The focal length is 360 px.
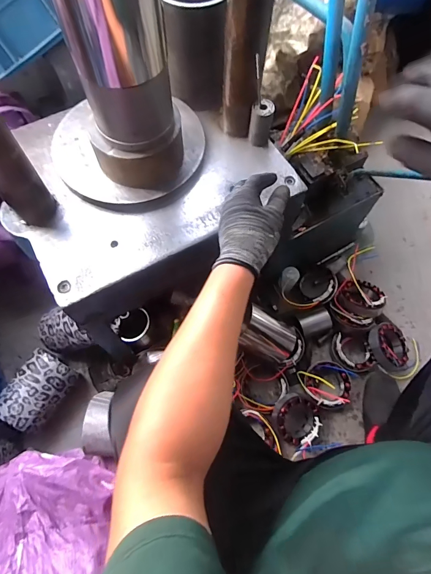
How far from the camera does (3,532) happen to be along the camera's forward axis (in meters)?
0.59

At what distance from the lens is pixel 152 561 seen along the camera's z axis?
26.8 cm

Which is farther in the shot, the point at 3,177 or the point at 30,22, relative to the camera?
the point at 30,22

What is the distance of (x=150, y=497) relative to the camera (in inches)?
12.59

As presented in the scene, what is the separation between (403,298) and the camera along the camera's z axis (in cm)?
101.4

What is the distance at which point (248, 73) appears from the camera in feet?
1.83

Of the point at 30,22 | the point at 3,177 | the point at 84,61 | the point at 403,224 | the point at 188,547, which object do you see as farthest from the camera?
the point at 403,224

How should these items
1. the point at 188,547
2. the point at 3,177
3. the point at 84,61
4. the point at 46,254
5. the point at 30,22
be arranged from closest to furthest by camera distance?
the point at 188,547, the point at 84,61, the point at 3,177, the point at 46,254, the point at 30,22

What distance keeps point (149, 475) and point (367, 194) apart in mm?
783

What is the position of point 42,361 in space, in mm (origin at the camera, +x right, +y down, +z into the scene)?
(-395, 171, 814)

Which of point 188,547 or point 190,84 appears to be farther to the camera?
point 190,84

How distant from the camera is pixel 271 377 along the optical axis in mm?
904

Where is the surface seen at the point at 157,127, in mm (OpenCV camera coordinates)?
(-88, -239, 535)

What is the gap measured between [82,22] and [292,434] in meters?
0.88

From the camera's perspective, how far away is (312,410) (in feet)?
2.81

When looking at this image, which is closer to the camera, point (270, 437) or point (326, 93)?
point (326, 93)

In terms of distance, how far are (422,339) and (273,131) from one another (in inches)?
26.99

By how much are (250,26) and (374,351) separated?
75.0 centimetres

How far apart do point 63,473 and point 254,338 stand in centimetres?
48.7

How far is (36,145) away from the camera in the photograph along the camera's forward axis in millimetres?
649

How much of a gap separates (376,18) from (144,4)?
952mm

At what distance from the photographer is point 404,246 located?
1077 millimetres

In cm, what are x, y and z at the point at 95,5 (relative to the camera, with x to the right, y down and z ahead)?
(-12.8, -30.0, 38.0)
